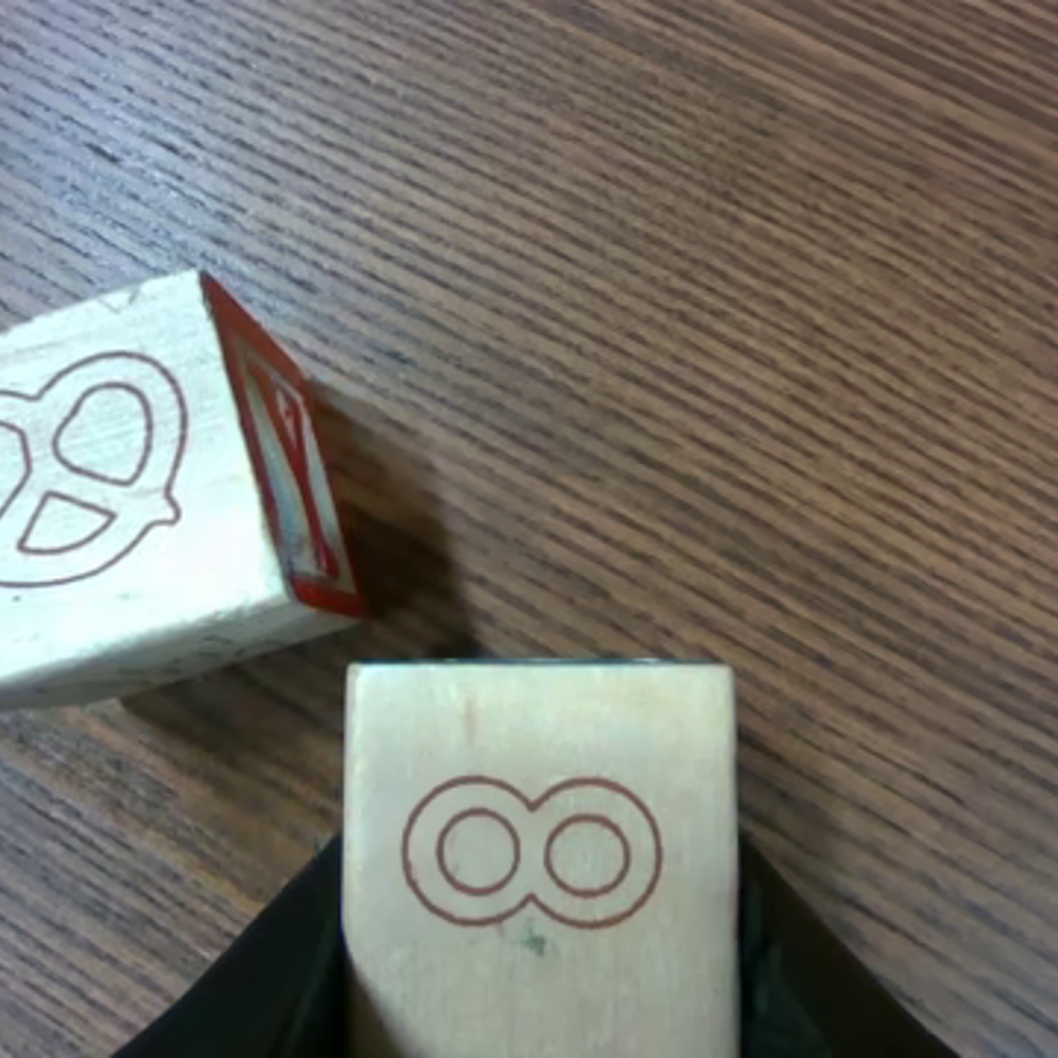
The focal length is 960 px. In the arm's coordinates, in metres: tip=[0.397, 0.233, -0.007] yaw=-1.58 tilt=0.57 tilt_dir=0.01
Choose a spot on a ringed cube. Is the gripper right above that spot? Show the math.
Ringed cube: at (536, 839)
Going straight down, the gripper lands at: (538, 876)
Gap right in the image ≈ 0.000 m
Gap up in the image ≈ 0.008 m
Image right, in the arm's axes = (cos(yaw), sin(yaw)) = (cos(-1.58), sin(-1.58)) = (-0.009, -1.000)
Image up, in the arm's axes = (-sin(yaw), cos(yaw)) = (1.000, -0.009)
Move = gap right · image right + gap up · image up = 0.000 · (-0.009, -1.000) + 0.008 · (1.000, -0.009) = (0.008, 0.000) m
Goal = tip + move = (0.397, 0.233) + (0.008, 0.000) = (0.405, 0.233) m
Length of the move = √(0.008² + 0.000²) = 0.008 m
Lined up (within 0.02 m)? 0.008 < 0.02, so yes
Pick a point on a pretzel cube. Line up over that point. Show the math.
Pretzel cube: at (92, 530)
Going straight down, the gripper lands at: (538, 876)
Gap right in the image ≈ -0.035 m
Gap up in the image ≈ 0.031 m
Image right, in the arm's axes = (cos(yaw), sin(yaw)) = (cos(-1.58), sin(-1.58)) = (-0.009, -1.000)
Image up, in the arm's axes = (-sin(yaw), cos(yaw)) = (1.000, -0.009)
Move = gap right · image right + gap up · image up = -0.035 · (-0.009, -1.000) + 0.031 · (1.000, -0.009) = (0.031, 0.035) m
Goal = tip + move = (0.397, 0.233) + (0.031, 0.035) = (0.428, 0.268) m
Length of the move = √(0.031² + 0.035²) = 0.047 m
Lined up already (within 0.02 m)? 0.047 ≥ 0.02, so no
